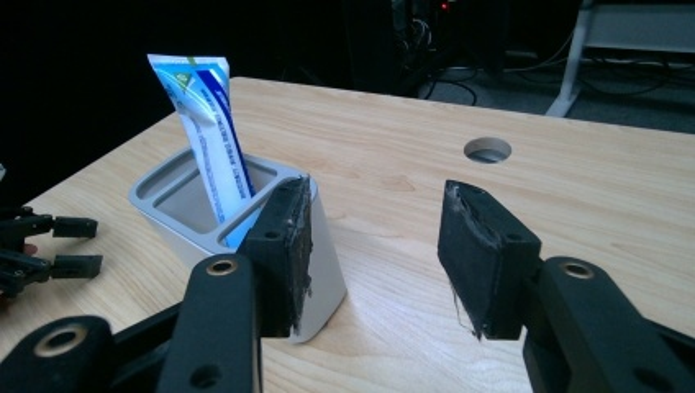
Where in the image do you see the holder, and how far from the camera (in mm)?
(176, 200), 263 mm

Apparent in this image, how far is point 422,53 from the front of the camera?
1.775 metres

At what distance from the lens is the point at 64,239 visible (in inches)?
16.85

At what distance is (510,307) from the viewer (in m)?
0.076

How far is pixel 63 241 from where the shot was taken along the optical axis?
427 millimetres

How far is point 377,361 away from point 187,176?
0.193m

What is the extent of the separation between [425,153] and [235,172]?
0.239 m

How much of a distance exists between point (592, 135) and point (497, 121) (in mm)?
98

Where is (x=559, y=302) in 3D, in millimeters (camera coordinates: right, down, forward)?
(37, 18, 61)

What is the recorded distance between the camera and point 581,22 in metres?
1.301

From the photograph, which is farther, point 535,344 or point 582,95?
point 582,95

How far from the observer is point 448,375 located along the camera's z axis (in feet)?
0.766

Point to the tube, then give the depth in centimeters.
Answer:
[207,136], 24.4 centimeters

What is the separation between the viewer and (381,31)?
4.887 ft

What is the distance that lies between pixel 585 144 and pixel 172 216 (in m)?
0.398

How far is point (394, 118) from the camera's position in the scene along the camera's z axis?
0.479 meters

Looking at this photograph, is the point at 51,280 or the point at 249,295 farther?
the point at 51,280

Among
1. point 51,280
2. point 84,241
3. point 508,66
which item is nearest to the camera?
point 51,280

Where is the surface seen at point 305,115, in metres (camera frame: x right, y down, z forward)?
(-0.062, -0.121, 0.534)
